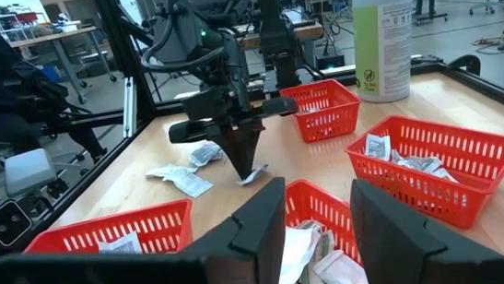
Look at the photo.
Q1. How far does the arm still need to advance before the fingertips are even with the packet at <256, 174>?
A1. about 293 mm

Q2. State the lateral offset of the packet at <256, 174> with respect to the gripper tips.
A2. left 60 mm

